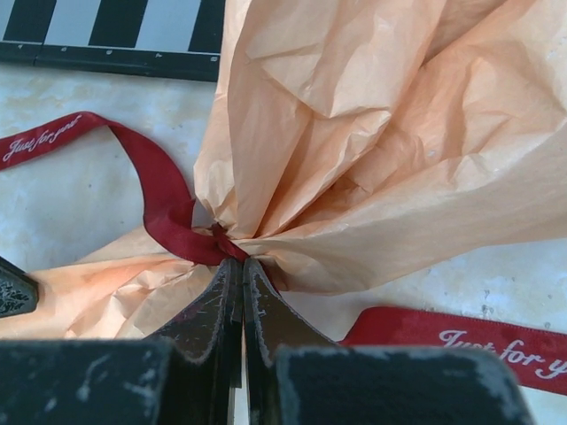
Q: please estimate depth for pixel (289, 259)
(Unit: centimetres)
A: around 14.8 cm
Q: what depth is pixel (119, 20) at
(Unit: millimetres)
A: around 228 mm
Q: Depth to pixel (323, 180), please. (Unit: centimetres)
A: around 14.4 cm
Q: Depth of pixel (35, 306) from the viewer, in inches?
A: around 6.5 in
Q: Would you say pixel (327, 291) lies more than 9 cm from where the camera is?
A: yes
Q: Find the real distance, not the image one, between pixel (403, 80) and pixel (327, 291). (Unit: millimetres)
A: around 90 mm
